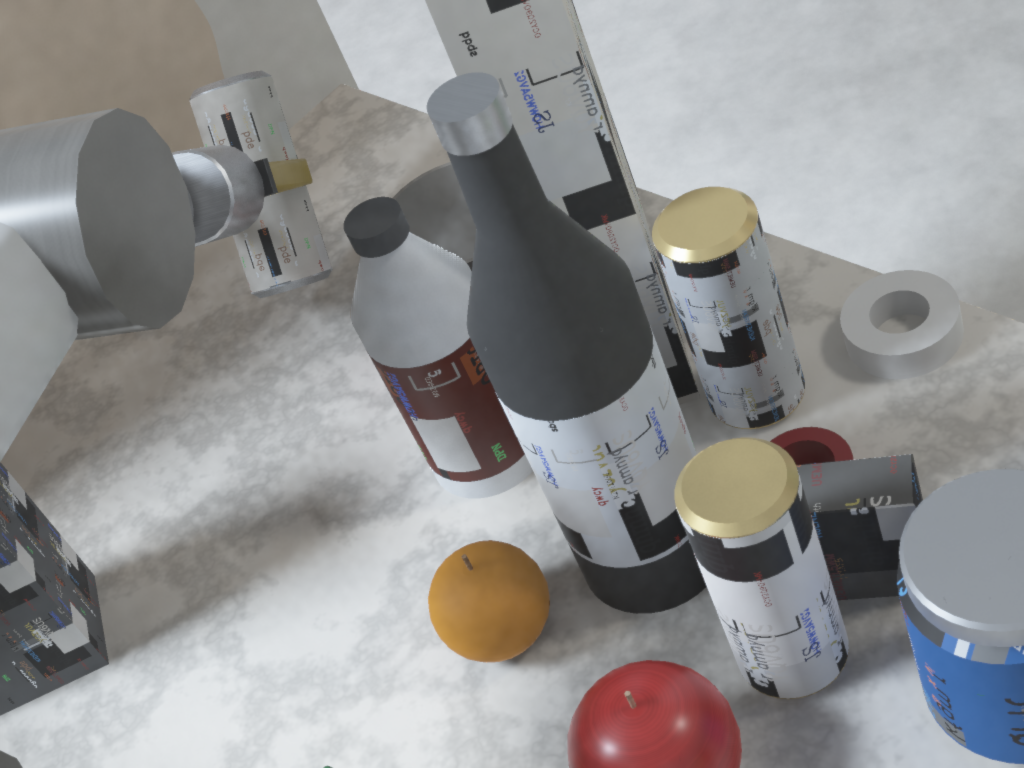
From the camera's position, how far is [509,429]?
883 mm

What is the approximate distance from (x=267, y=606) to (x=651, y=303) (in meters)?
0.27

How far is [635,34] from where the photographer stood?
222.8 centimetres

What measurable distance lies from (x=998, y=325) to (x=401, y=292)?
32.1 cm

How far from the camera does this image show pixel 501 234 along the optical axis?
66.9 centimetres

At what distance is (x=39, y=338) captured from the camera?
2.282 feet

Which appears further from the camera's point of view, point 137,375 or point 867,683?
point 137,375

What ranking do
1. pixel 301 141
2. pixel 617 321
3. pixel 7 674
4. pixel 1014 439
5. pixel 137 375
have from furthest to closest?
1. pixel 301 141
2. pixel 137 375
3. pixel 7 674
4. pixel 1014 439
5. pixel 617 321

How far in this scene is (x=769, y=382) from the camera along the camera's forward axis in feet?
2.79

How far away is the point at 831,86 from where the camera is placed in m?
2.02

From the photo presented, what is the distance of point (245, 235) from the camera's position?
1.01 metres

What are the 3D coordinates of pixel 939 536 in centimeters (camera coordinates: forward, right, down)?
(67.1, 17.5, 6.2)

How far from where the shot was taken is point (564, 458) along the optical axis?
2.421 ft

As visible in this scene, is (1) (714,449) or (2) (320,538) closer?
(1) (714,449)

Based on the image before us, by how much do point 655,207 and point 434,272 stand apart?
0.824 ft

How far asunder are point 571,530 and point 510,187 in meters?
0.20

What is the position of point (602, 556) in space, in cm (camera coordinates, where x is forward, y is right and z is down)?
(79.2, 4.4, 8.3)
